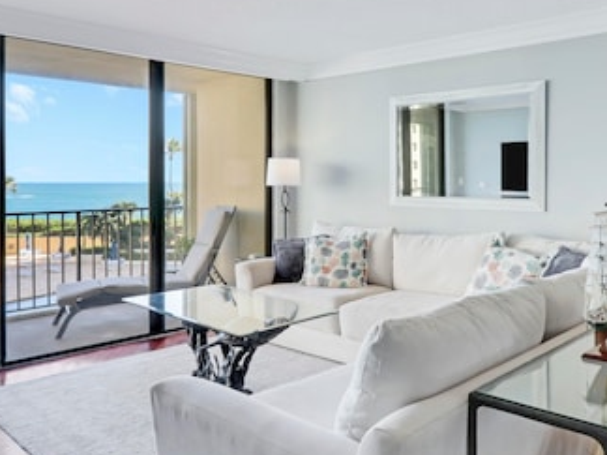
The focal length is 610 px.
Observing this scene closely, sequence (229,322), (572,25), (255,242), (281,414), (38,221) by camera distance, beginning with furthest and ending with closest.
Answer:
(255,242)
(38,221)
(572,25)
(229,322)
(281,414)

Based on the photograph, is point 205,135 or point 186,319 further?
point 205,135

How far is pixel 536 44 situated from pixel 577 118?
60 centimetres

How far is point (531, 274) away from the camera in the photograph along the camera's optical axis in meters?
3.55

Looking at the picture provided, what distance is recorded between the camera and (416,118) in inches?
191

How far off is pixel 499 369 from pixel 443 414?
343 mm

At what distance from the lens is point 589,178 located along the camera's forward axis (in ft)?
13.0

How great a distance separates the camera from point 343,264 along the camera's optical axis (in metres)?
4.54

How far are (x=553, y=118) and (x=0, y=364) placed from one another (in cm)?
404

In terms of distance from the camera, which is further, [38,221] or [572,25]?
[38,221]

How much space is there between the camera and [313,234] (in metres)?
4.95

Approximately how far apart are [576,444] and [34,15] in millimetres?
3876

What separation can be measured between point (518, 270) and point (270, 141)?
289 centimetres

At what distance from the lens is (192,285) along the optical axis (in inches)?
193

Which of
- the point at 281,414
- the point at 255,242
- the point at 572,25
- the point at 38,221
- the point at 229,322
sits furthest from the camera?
the point at 255,242

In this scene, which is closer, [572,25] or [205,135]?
[572,25]

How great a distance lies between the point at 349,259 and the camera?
14.9ft

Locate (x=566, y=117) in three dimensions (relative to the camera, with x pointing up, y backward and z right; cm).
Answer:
(75, -403, 177)

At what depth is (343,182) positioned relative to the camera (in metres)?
5.41

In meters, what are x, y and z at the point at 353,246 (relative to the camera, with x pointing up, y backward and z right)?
(-0.13, -4.60, 0.38)

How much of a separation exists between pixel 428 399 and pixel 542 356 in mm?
570

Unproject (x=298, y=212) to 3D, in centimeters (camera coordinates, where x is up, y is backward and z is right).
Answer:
(15, -582, -4)

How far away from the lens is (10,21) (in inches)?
152
